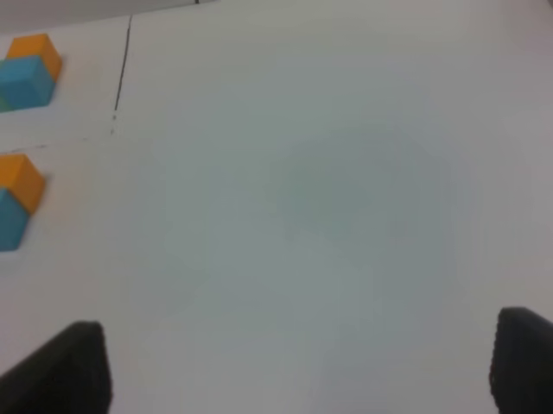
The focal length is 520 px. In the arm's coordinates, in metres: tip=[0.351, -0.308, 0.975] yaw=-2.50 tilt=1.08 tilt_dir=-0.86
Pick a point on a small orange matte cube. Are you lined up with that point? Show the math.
Small orange matte cube: pixel (20, 177)
Spot straight below the gripper: below the picture
Gap right in the picture ≈ -0.233 m
Gap up in the picture ≈ 0.239 m
Picture right, in the arm's axes = (cos(yaw), sin(yaw)) = (cos(-2.50), sin(-2.50)) = (-0.801, -0.598)
Picture up, in the arm's axes = (-sin(yaw), cos(yaw)) = (0.598, -0.801)
Move = gap right * picture right + gap up * picture up = -0.233 * (-0.801, -0.598) + 0.239 * (0.598, -0.801) = (0.330, -0.052) m
Target = tip + move = (0.351, -0.308) + (0.330, -0.052) = (0.681, -0.360) m
Length of the move = sqrt(0.330^2 + (-0.052)^2) = 0.334 m
Lined up (within 0.02 m)? 0.334 >= 0.02, so no
